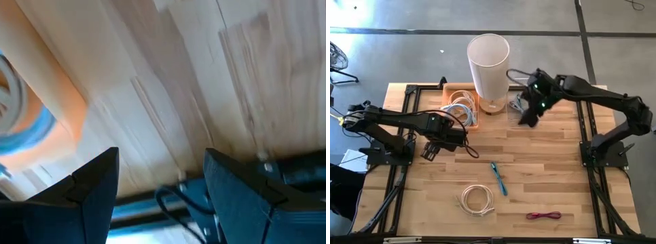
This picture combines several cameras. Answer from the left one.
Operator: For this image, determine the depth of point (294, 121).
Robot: About 0.266 meters
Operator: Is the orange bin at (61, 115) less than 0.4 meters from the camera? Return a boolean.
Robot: True
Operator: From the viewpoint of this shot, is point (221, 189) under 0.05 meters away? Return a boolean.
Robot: False
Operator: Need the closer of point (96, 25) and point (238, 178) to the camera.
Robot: Point (238, 178)
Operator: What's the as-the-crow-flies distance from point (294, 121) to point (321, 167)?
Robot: About 0.066 meters
